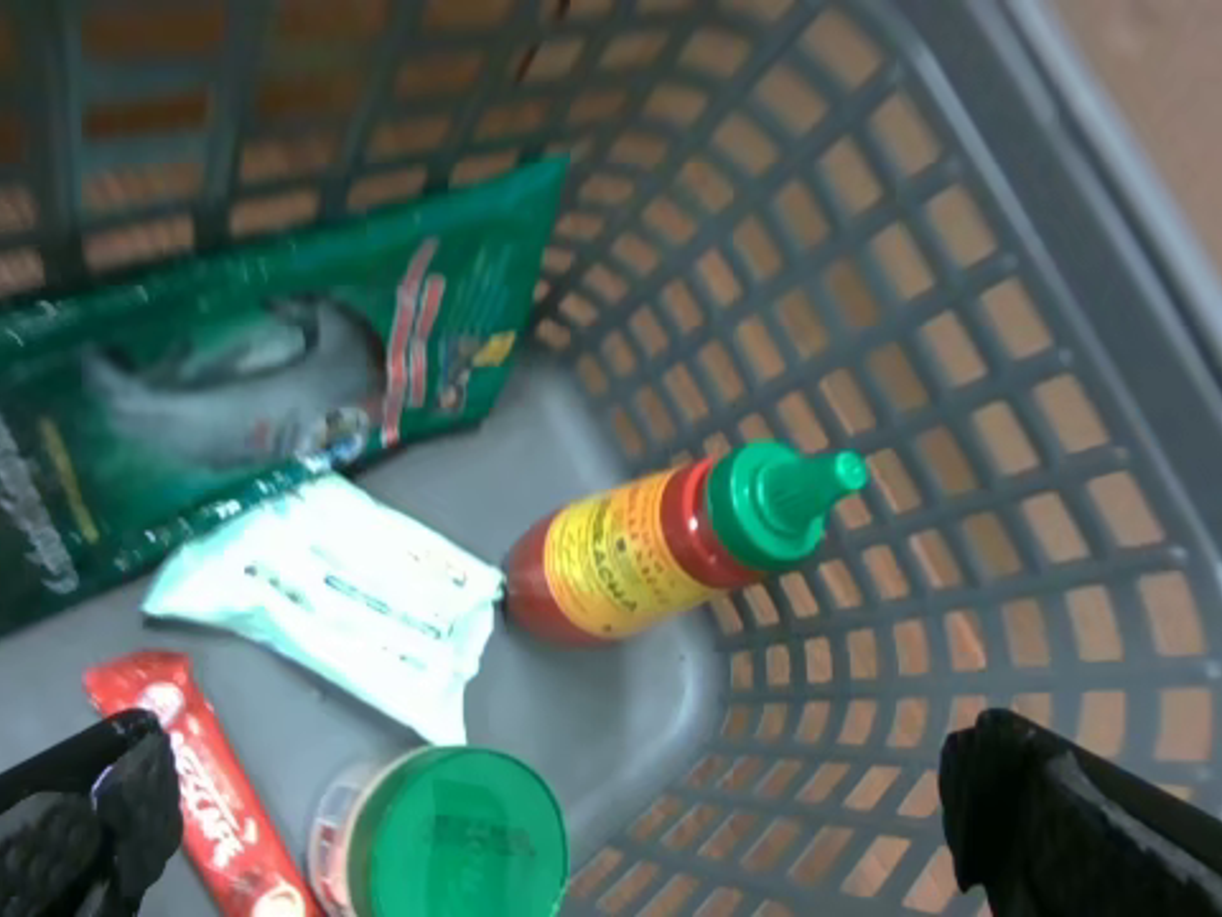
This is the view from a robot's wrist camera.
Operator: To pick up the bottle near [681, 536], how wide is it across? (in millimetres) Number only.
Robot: 46
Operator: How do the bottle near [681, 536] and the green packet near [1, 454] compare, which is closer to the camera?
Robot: green packet
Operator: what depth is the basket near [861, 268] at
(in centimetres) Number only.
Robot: 29.4
